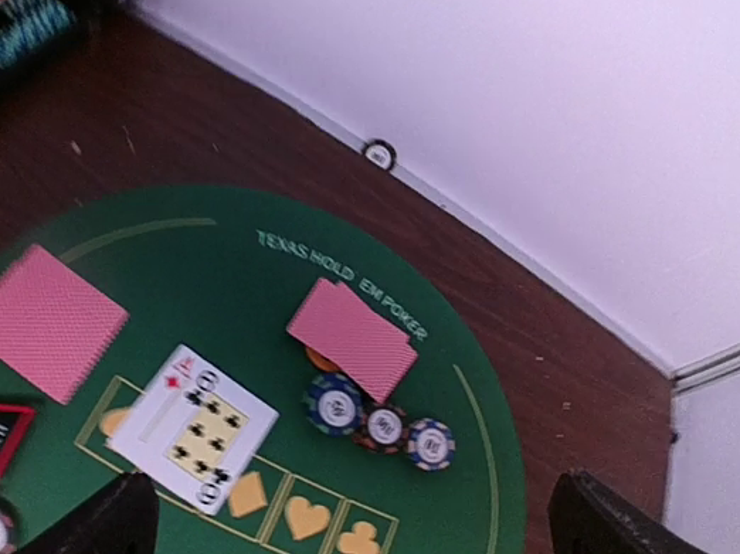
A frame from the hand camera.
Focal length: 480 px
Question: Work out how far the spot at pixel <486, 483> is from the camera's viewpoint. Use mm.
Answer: Looks like 378 mm.

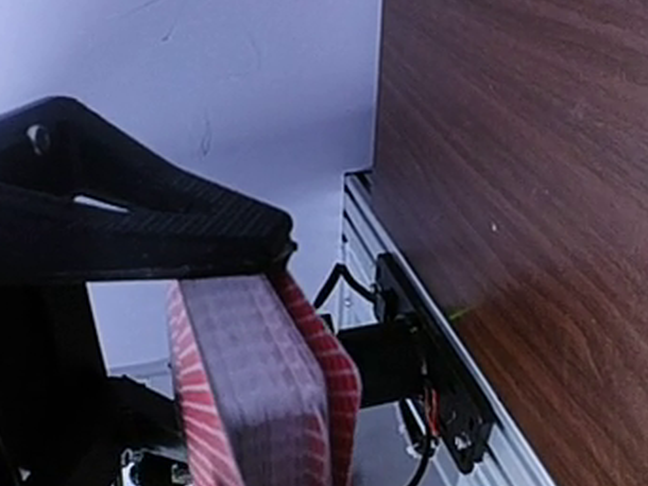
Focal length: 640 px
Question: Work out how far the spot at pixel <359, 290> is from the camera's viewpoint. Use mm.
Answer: Looks like 575 mm.

